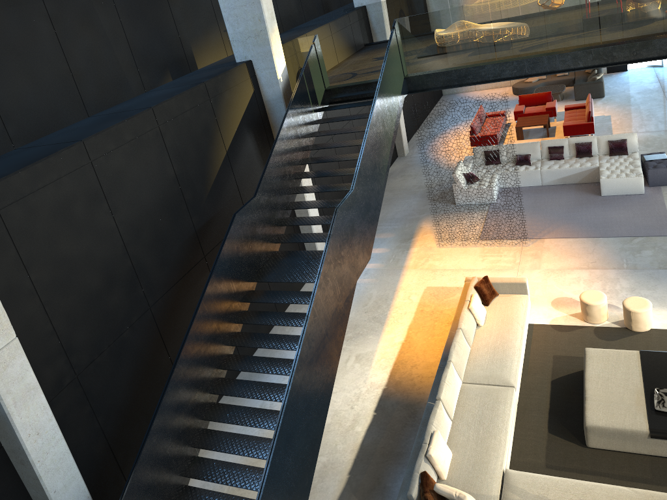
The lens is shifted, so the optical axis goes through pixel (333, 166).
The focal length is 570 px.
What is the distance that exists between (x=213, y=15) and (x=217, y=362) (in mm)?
7422

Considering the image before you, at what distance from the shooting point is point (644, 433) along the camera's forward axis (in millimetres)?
6614

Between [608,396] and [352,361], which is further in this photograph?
[352,361]

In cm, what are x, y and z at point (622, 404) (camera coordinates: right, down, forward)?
(355, 293, 702)

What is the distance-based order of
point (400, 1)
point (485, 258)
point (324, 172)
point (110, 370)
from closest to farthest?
1. point (110, 370)
2. point (324, 172)
3. point (485, 258)
4. point (400, 1)

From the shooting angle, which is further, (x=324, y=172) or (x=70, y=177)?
(x=324, y=172)

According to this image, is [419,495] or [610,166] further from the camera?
[610,166]

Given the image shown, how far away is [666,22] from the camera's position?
1238cm

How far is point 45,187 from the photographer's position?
6.82 metres

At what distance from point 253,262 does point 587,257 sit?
6299 mm

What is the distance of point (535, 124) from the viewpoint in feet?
55.8

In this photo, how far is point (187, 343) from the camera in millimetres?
7563

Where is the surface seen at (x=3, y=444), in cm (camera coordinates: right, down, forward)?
(-352, 298, 611)

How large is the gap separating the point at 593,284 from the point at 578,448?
362 centimetres

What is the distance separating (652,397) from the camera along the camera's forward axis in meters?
6.99

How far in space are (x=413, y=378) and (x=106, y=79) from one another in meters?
6.93

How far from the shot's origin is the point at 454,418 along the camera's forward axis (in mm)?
7461

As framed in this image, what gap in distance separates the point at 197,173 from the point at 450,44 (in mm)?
12173

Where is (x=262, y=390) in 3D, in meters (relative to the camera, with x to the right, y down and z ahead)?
(-0.96, 3.03, 7.73)

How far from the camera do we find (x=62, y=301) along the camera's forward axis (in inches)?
272

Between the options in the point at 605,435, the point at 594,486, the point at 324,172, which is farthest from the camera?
the point at 324,172

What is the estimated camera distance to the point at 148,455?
6795 mm

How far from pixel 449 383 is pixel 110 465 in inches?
178
